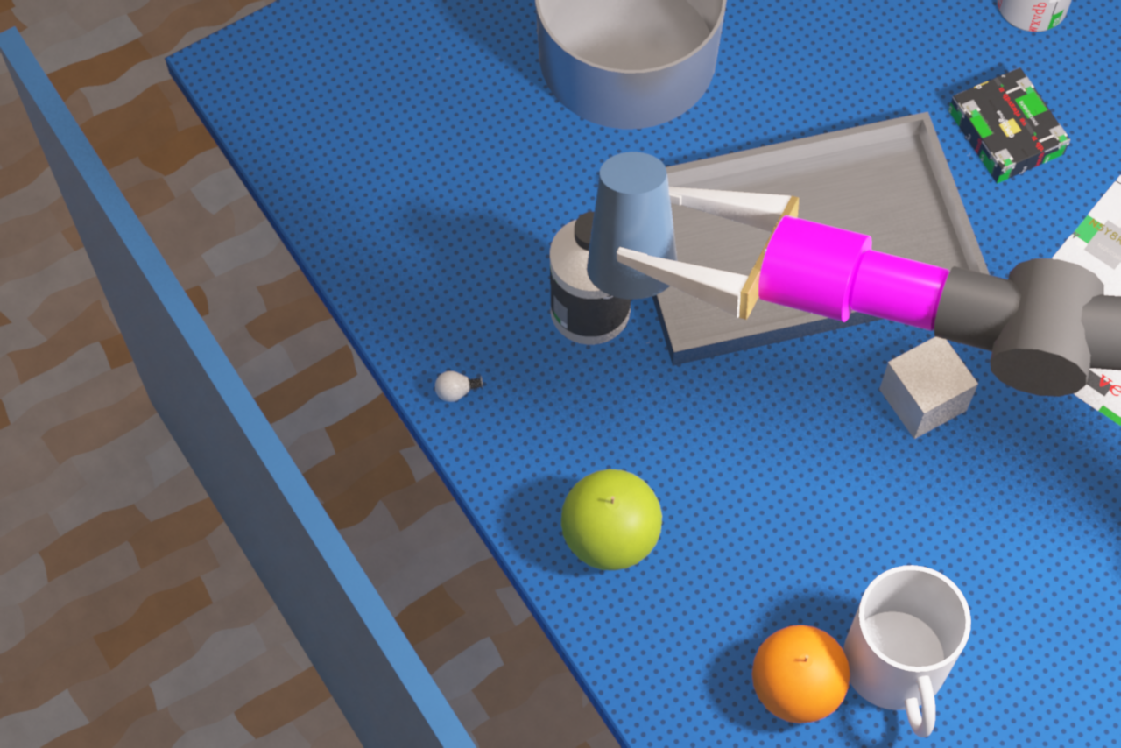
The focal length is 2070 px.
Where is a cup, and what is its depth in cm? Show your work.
Position in the image: (631, 224)
Edge pixels: (627, 298), (647, 154)
Size in pixels = sqrt((647 - 627)**2 + (298 - 154)**2) = 145 px
Physical size ~ 10.2 cm
Depth = focal length * physical size / size in pixels = 2070 * 10.2 / 145 = 145.6 cm
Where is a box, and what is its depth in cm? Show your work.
Position in the image: (1009, 125)
Edge pixels: (982, 84), (1036, 165)
Size in pixels = sqrt((1036 - 982)**2 + (165 - 84)**2) = 97 px
Physical size ~ 9.1 cm
Depth = focal length * physical size / size in pixels = 2070 * 9.1 / 97 = 194.2 cm
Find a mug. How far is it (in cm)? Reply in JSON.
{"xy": [908, 635], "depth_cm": 167.1}
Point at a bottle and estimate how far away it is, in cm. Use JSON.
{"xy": [575, 292], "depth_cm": 170.5}
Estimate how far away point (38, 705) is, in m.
2.295
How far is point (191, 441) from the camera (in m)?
2.187
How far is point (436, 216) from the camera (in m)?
1.842
